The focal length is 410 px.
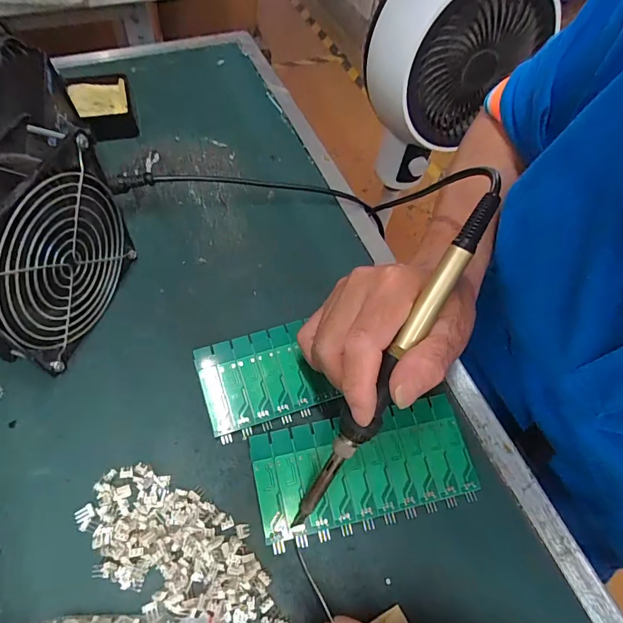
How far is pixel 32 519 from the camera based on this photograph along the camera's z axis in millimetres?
237

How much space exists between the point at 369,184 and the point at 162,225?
1.24m

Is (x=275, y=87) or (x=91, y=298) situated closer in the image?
(x=91, y=298)

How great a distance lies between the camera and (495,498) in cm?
26.9

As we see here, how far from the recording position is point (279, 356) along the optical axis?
297 mm

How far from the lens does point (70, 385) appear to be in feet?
0.91

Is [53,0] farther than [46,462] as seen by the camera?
Yes

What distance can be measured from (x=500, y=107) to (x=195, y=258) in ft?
0.89

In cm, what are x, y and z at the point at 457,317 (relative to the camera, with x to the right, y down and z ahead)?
(8.0, 0.3, 23.2)

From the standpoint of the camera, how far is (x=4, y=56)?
34.4cm

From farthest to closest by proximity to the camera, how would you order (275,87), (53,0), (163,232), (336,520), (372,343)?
(53,0) → (275,87) → (163,232) → (336,520) → (372,343)

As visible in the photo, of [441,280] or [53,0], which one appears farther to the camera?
[53,0]

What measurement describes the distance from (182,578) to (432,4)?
2.359 ft

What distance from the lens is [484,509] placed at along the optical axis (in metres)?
0.27

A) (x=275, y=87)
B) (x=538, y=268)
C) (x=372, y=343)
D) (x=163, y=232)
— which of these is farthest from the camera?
(x=275, y=87)

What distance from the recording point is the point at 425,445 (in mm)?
274

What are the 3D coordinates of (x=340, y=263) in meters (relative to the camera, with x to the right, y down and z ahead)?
(0.025, -0.042, 0.367)

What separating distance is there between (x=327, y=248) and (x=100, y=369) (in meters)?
0.21

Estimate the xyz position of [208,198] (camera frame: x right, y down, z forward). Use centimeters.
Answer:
(-9.6, -10.4, 38.4)

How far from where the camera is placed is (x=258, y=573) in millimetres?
230

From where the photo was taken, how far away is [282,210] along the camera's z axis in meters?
0.39

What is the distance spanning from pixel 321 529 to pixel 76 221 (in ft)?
0.80

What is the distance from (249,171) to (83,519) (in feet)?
1.04
